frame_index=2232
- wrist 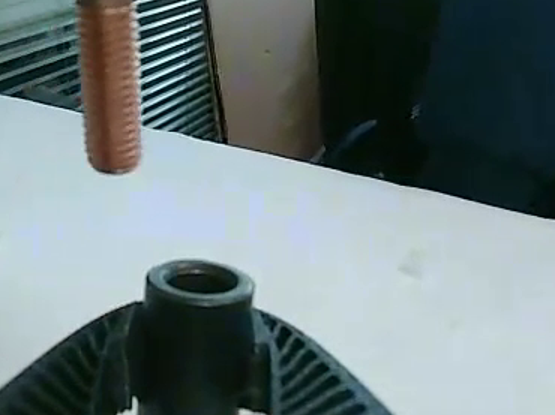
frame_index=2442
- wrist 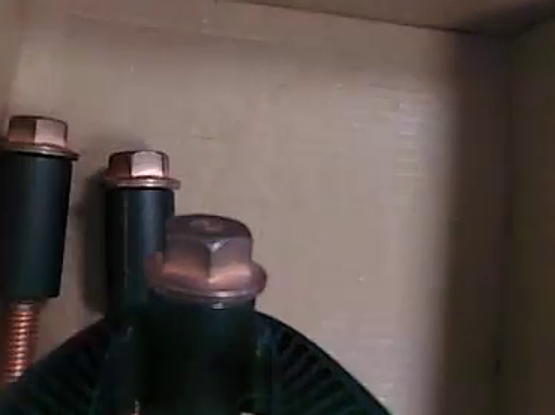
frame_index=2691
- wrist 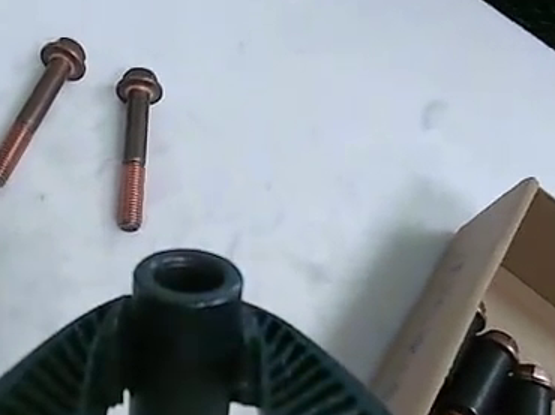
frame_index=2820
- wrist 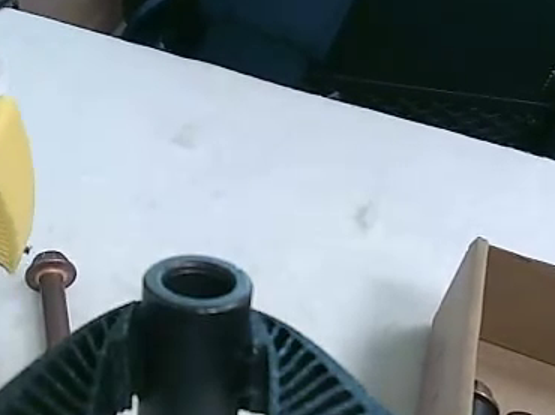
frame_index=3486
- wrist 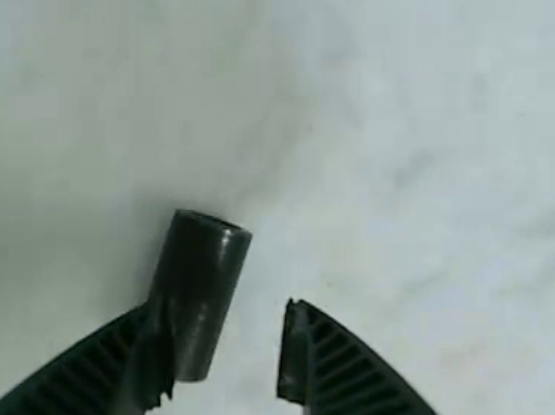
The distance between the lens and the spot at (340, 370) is 108 mm.
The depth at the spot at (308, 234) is 161 mm.
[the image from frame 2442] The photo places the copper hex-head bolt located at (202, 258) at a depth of 113 mm.
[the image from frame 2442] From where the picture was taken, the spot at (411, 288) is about 198 mm away.
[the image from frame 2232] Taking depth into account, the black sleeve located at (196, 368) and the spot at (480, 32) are 432 mm apart.
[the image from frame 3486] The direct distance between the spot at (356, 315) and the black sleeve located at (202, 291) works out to 42 mm.
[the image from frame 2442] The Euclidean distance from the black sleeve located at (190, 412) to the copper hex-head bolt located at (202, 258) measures 28 mm.
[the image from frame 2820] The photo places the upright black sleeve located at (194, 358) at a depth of 120 mm.
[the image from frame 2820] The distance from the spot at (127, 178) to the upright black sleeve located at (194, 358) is 242 mm.
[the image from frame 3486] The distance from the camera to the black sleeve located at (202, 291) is 143 mm.
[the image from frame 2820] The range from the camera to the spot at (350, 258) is 337 mm.
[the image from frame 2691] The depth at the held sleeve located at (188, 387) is 120 mm.
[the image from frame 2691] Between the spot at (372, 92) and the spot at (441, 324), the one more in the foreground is the spot at (441, 324).
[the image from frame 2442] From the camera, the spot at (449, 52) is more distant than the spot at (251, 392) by 82 mm.
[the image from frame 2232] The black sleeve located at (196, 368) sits 118 mm from the camera.
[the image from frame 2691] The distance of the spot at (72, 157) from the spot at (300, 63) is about 147 mm.
